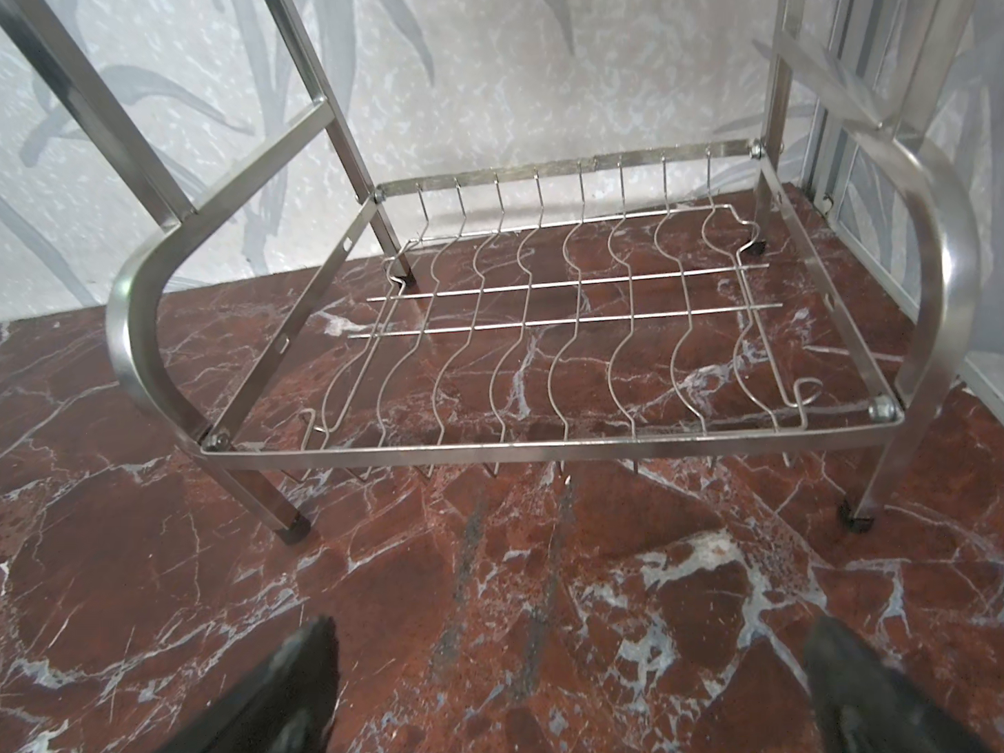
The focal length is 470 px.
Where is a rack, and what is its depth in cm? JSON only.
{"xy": [695, 297], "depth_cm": 36.6}
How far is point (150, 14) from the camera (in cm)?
37.3
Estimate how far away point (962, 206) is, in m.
0.155
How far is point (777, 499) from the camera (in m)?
0.250
